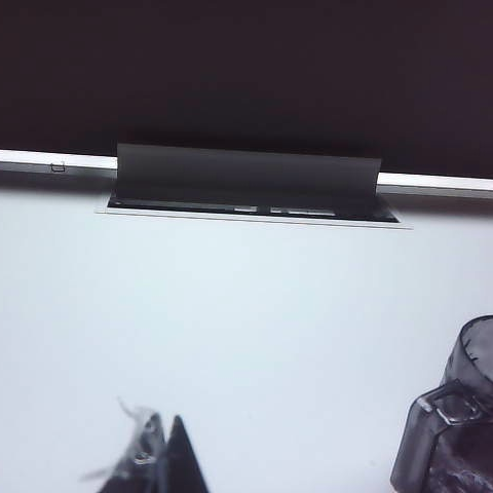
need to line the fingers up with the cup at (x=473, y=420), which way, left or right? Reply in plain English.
To center on the cup at (x=473, y=420), the arm must translate right.

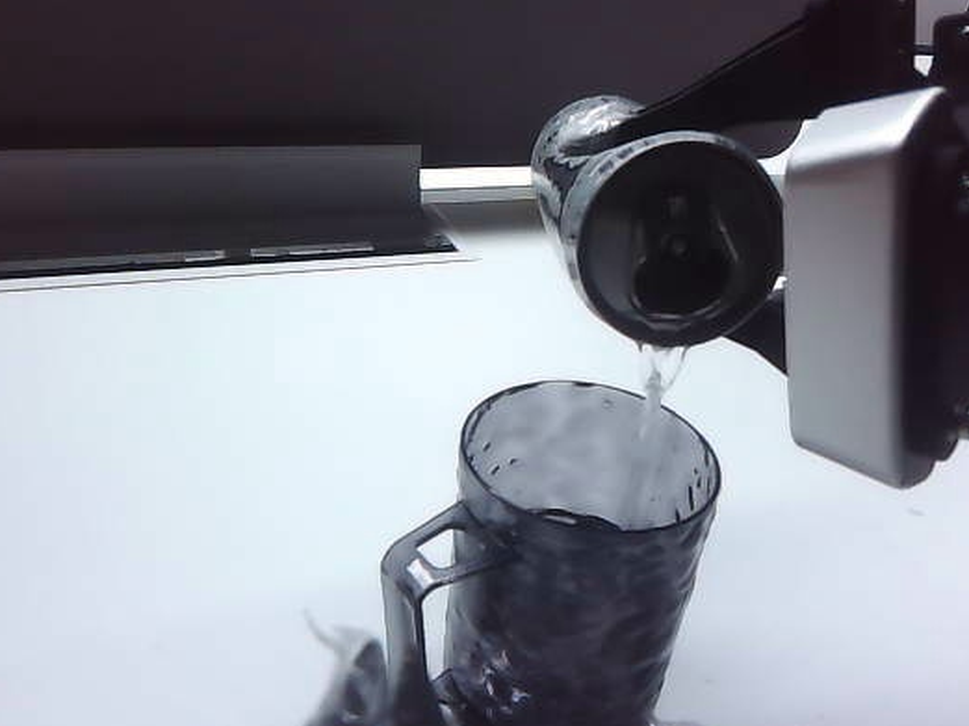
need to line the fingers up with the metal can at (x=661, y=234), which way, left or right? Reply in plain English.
To center on the metal can at (x=661, y=234), the arm must translate right.

